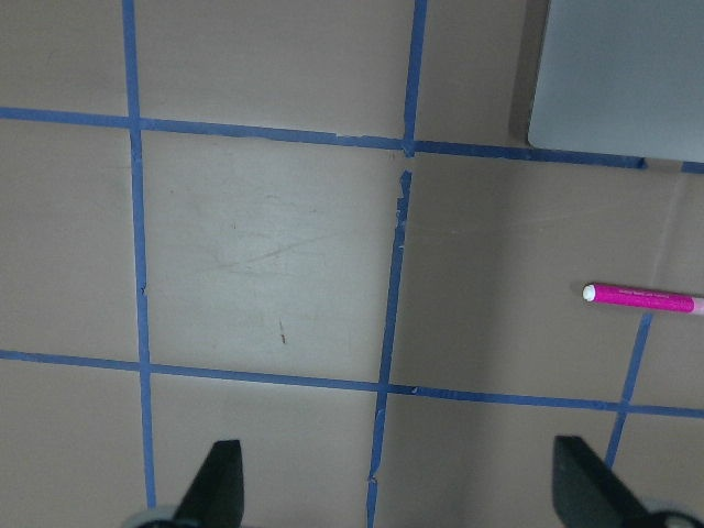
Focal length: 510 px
**remaining gripper advance to the pen at (644, 298) in centimetres? Tell me briefly.**
Around 30.8 cm to go.

**How much left-right adjustment before the fingers are lined up with the pen at (644, 298) in centimetres? Tell me briefly.**
From here, 24.9 cm to the right.

